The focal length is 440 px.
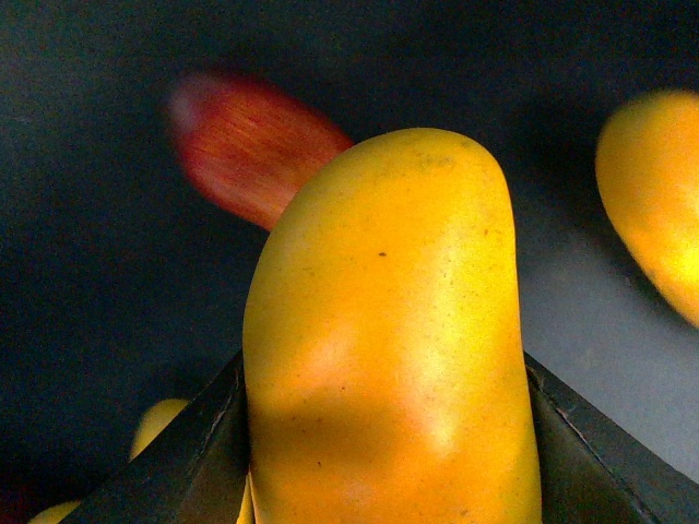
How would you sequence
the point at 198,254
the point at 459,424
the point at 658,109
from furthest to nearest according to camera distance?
the point at 198,254 → the point at 658,109 → the point at 459,424

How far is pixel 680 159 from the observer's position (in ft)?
0.482

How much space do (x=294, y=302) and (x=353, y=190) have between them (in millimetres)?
23

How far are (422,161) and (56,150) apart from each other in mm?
291

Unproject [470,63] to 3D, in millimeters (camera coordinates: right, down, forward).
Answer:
(61, -103, 218)

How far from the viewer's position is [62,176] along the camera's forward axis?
27.8 cm

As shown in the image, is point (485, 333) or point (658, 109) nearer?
point (485, 333)

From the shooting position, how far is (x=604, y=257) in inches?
7.83

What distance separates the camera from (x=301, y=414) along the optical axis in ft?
0.244

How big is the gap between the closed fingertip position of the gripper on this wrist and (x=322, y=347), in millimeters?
31

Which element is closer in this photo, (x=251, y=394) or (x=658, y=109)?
(x=251, y=394)

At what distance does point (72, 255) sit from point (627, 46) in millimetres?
329

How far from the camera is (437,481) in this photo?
69 millimetres

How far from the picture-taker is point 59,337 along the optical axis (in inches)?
10.80

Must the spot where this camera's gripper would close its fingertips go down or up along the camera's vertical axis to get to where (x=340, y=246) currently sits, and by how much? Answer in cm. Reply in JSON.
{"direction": "up", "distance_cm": 2.6}

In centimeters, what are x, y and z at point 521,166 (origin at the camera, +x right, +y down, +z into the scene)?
(8.3, -4.9, 20.9)

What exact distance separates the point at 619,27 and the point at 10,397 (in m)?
0.409

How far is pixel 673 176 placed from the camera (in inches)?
5.84

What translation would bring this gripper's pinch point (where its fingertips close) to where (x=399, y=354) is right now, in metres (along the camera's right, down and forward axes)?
(0.000, -0.008, -0.030)

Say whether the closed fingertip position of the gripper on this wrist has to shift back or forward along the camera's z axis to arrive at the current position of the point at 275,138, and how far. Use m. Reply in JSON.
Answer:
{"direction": "forward", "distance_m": 0.098}

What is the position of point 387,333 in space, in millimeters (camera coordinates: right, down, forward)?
(6, 11, 71)

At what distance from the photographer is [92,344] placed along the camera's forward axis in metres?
0.268

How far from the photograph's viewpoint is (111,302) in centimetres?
26.5

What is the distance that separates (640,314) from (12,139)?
38.4 cm

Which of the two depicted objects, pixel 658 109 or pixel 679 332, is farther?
pixel 679 332

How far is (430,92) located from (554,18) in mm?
68

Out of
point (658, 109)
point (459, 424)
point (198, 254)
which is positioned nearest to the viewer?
point (459, 424)
